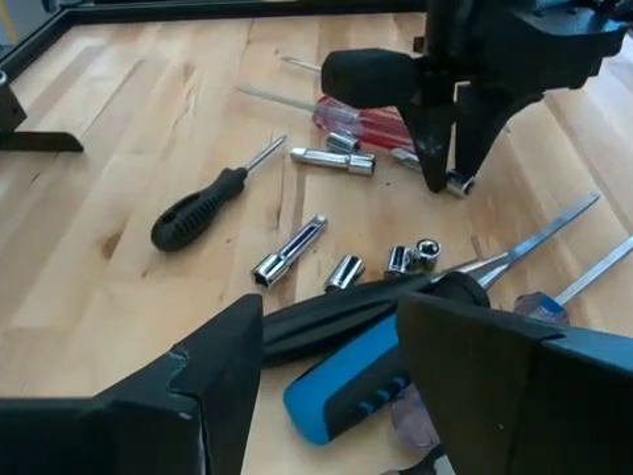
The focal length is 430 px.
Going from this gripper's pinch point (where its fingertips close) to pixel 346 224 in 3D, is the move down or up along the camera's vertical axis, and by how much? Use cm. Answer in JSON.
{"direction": "up", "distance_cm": 2.9}

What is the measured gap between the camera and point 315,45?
0.526 meters

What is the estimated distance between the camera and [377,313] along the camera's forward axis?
9.16 inches

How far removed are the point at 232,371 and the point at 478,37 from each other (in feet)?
0.832

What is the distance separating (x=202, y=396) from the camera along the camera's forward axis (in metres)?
0.060

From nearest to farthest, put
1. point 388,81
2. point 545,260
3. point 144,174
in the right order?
point 388,81 → point 545,260 → point 144,174

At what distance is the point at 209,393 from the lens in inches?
2.48

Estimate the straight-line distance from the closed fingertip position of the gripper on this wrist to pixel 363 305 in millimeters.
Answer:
126

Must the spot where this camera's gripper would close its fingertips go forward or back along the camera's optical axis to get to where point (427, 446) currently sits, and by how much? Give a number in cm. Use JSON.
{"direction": "forward", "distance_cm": 8.8}

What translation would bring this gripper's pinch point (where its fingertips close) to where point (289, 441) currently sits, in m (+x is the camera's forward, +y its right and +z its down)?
(0.097, -0.018, 0.079)

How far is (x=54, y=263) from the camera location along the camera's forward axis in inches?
11.39

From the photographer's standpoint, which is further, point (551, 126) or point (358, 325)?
point (551, 126)

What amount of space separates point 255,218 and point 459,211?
15.0 centimetres

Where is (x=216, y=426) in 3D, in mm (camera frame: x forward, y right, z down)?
(67, -16, 30)

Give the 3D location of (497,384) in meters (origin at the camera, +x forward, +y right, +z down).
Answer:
(0.066, 0.028, 0.022)

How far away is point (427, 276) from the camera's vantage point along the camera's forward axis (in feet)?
0.853

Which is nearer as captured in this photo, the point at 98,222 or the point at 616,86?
the point at 98,222

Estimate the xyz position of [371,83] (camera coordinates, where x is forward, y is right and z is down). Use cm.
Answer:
(24.7, 3.1, -8.8)

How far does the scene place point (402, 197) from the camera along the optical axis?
32.8 centimetres

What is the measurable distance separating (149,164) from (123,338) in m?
0.175

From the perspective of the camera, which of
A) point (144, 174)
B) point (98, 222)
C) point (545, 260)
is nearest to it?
point (545, 260)

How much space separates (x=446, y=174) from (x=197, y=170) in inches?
7.93

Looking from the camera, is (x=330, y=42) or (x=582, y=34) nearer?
(x=582, y=34)

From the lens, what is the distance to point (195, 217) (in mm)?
291

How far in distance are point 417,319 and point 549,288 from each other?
0.212m

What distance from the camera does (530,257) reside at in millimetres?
284

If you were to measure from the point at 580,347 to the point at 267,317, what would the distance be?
0.182 meters
